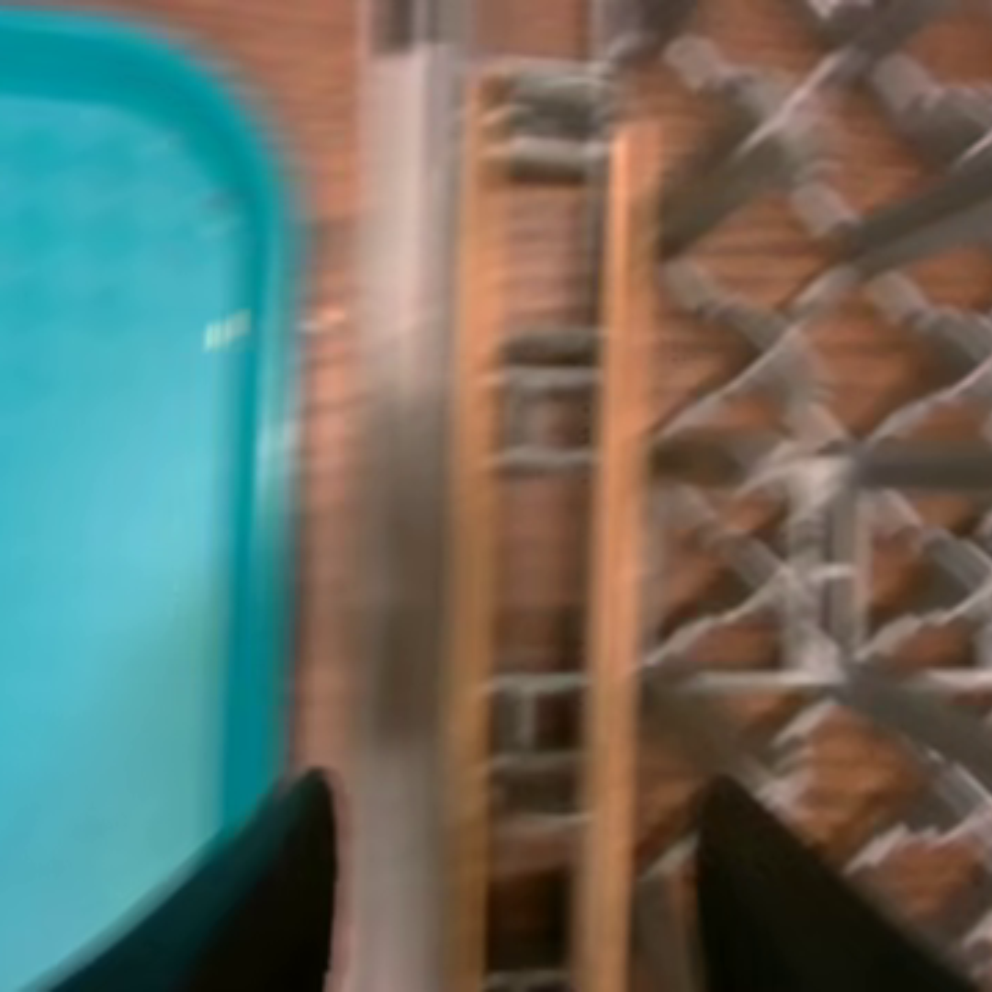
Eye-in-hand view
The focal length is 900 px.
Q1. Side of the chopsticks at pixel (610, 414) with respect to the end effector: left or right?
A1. right

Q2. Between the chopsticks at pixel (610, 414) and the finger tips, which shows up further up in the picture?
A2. the chopsticks at pixel (610, 414)

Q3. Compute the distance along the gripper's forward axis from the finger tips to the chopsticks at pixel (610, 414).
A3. 12.7cm

